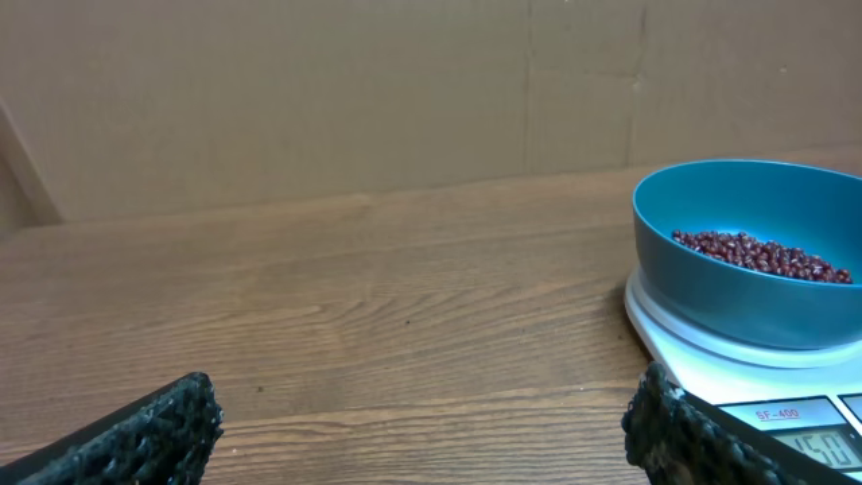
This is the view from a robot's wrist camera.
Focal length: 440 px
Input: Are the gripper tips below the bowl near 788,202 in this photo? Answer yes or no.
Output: Yes.
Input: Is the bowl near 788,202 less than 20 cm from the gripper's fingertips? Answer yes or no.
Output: No.
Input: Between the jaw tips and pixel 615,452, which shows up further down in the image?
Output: Pixel 615,452.
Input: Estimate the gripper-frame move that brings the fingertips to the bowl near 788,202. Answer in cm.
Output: right 27.3, down 4.6, forward 24.2
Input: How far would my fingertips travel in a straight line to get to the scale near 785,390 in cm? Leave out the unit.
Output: 27.0
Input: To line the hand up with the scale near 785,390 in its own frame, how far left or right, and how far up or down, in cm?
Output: right 20.9, down 11.8
